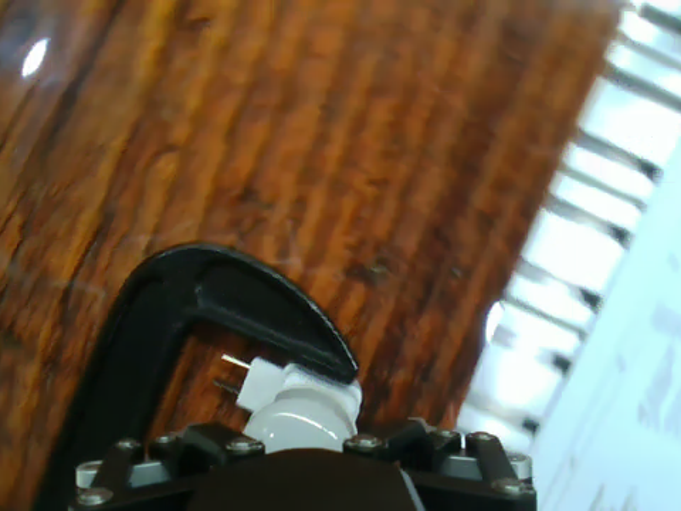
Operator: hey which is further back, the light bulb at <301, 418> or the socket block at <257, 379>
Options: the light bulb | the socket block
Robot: the socket block
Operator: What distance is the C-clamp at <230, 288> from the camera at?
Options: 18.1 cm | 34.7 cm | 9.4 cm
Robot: 34.7 cm
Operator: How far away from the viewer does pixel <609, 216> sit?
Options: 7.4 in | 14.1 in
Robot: 14.1 in
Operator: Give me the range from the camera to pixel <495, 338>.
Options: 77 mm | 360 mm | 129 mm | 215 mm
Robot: 360 mm
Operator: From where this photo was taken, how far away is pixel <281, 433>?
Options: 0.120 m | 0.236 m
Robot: 0.236 m
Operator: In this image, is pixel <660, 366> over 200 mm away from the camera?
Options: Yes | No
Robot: Yes
